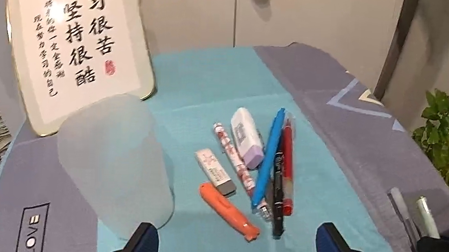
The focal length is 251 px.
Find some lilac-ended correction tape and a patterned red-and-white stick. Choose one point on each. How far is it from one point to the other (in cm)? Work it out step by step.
Lilac-ended correction tape: pixel (248, 138), depth ≈ 24.7 cm
Patterned red-and-white stick: pixel (233, 155), depth ≈ 24.9 cm
Gap across the image ≈ 2.3 cm
Depth gap = 24.9 - 24.7 = 0.2 cm
Distance = √(gap across the image² + depth gap²) = √(2.3² + 0.2²) = 2.3 cm
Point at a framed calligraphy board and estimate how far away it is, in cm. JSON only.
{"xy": [80, 37], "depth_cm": 24.8}
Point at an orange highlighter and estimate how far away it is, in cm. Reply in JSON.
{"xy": [230, 213], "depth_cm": 20.3}
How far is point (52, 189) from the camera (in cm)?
21.3
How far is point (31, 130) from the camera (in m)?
0.27
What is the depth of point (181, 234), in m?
0.20
